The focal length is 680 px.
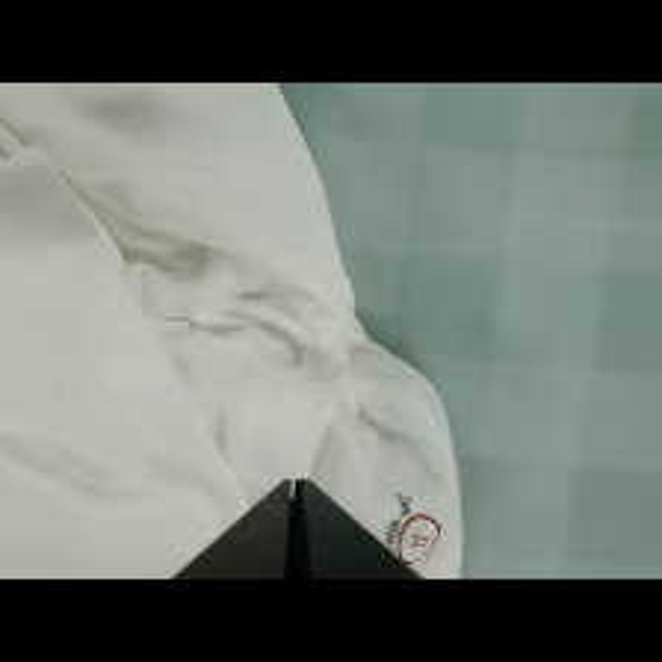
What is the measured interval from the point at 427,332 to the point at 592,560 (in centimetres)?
12.0

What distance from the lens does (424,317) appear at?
0.28 m

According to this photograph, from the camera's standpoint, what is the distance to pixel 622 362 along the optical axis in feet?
0.90

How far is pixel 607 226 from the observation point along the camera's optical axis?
267mm

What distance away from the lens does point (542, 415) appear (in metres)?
0.28

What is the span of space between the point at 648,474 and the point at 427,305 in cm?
11.6

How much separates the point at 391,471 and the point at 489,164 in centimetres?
13.0

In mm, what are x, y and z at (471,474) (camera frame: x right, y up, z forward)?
(77, -45, 283)

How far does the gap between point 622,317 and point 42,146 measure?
0.24 meters

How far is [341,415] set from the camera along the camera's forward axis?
0.28 m

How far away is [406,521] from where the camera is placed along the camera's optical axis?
0.29 metres

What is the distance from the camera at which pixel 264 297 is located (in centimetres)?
27.6

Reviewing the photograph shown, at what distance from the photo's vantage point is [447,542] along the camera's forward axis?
28.8cm

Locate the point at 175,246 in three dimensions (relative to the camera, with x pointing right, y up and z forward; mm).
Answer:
(-45, 49, 273)

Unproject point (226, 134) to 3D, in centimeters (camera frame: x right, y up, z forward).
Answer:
(-2.4, 9.2, 26.7)

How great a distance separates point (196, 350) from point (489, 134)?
0.14m

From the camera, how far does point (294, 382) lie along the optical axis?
280 mm

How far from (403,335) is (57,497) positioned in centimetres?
16.2
